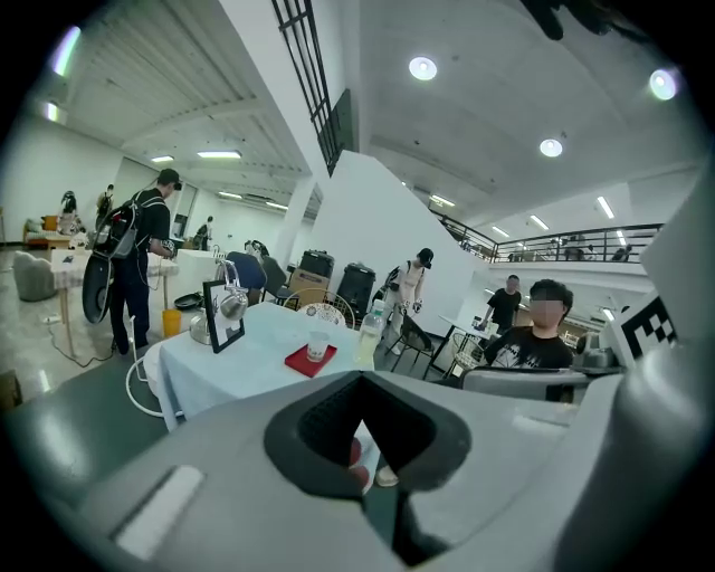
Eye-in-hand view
Camera distance of the spot at pixel (455, 273)? A rough figure will do.
3.5 m
So how far is the spot at pixel (434, 318) from the cup at (317, 344)? A rough figure will do.
3.6 m
Give the range difference of the spot at pixel (289, 312) relative to the cup at (317, 344). A rough figure will do.
0.4 m
Give me the depth of the spot at pixel (251, 308). A rough figure will do.
0.7 m
Tell me how far into the scene the spot at pixel (434, 318) sits, measured from the camera. A rough figure will do.
3.6 m
